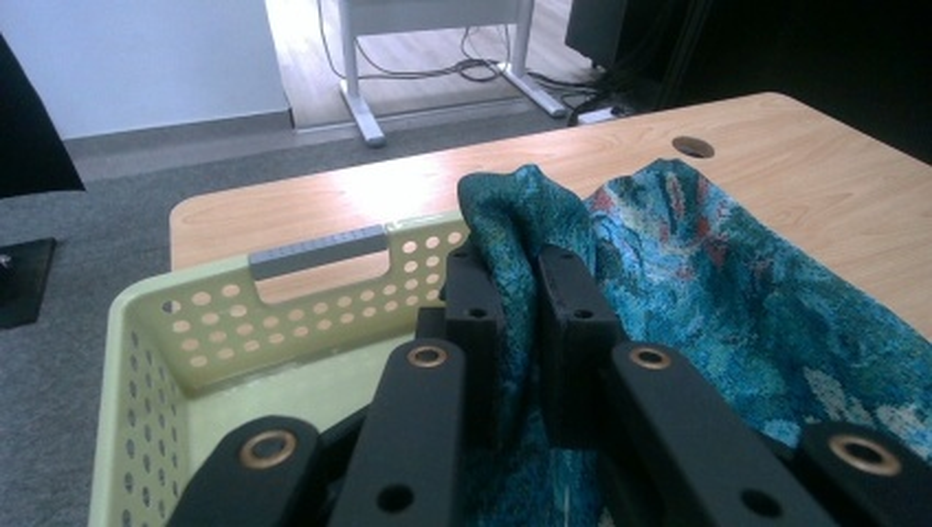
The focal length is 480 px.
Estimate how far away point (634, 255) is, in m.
0.152
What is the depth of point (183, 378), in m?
0.278
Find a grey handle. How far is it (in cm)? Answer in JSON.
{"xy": [319, 251], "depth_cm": 27.1}
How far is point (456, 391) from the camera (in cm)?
6.4
